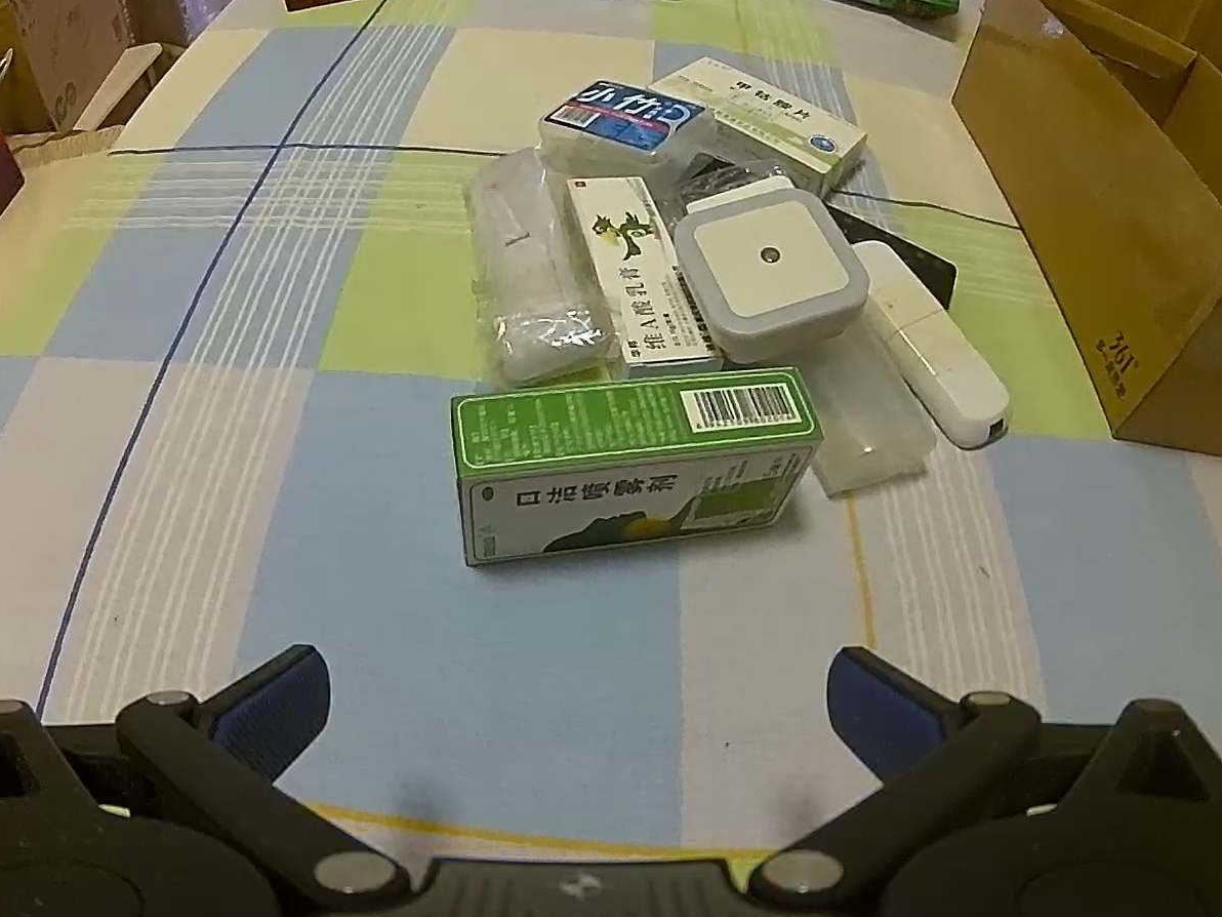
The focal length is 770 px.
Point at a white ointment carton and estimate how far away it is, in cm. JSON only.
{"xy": [635, 275], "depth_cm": 30.9}
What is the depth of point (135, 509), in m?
0.26
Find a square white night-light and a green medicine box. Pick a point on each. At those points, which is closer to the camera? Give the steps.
Square white night-light: pixel (768, 270), depth ≈ 27.4 cm
Green medicine box: pixel (635, 465), depth ≈ 22.4 cm
Depths: 22.4 < 27.4
Closer: green medicine box
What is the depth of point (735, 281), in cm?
27.4
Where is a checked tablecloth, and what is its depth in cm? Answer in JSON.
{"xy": [86, 429], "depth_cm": 27.3}
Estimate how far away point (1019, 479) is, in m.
0.30
